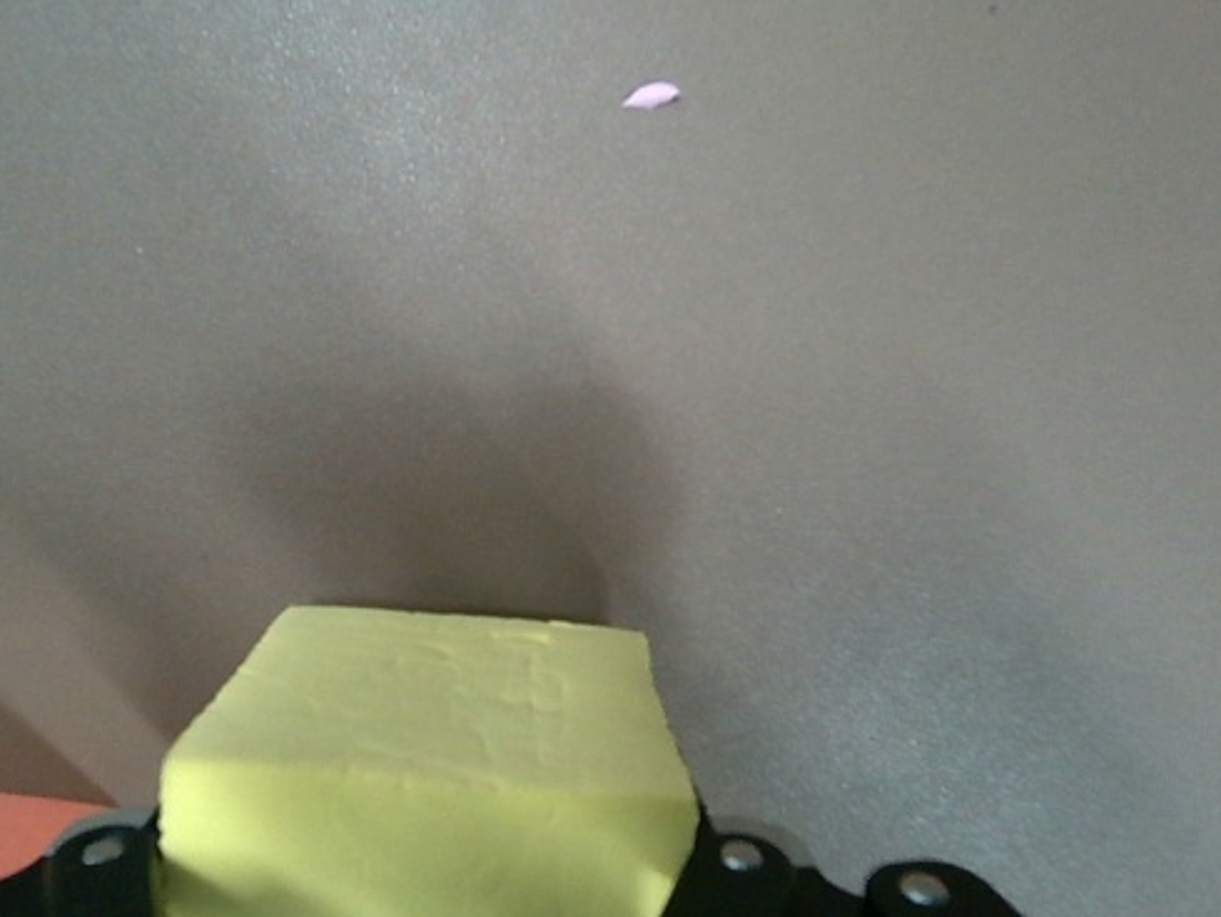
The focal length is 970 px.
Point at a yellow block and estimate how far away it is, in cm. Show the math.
Location: (432, 813)
Edges: (160, 811), (696, 811)
Apparent size = 696 - 160 = 536 px
Actual size ≈ 6.2 cm
Depth = focal length * actual size / apparent size = 970 * 6.2 / 536 = 11.2 cm
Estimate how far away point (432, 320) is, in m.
0.17
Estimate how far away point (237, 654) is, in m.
0.18
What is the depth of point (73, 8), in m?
0.17
